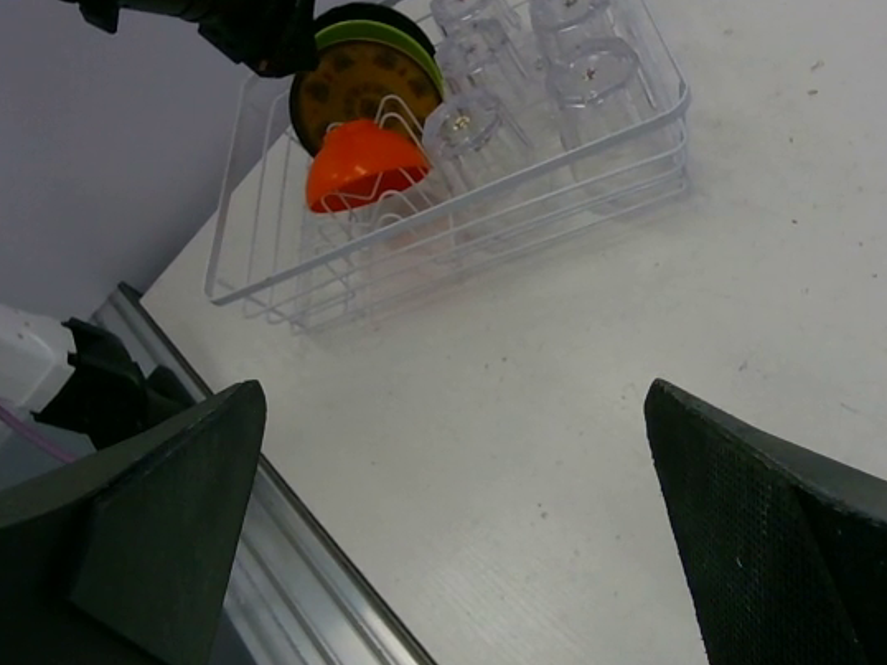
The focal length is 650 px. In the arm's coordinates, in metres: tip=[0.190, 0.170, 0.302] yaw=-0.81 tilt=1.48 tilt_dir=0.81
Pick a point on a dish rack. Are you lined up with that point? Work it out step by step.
Dish rack: at (427, 248)
Spot straight below the gripper: (696, 580)
Gap right in the picture ≈ -0.181 m
Gap up in the picture ≈ 0.296 m
Picture right, in the arm's axes = (cos(yaw), sin(yaw)) = (cos(-0.81), sin(-0.81)) = (0.689, -0.724)
Picture up, in the arm's axes = (-sin(yaw), cos(yaw)) = (0.724, 0.689)
Move = gap right × picture right + gap up × picture up = -0.181 × (0.689, -0.724) + 0.296 × (0.724, 0.689) = (0.090, 0.335) m
Goal = tip + move = (0.190, 0.170) + (0.090, 0.335) = (0.280, 0.505) m
Distance to move = √(0.090² + 0.335²) = 0.347 m
Lined up (within 0.02 m)? 0.347 ≥ 0.02, so no
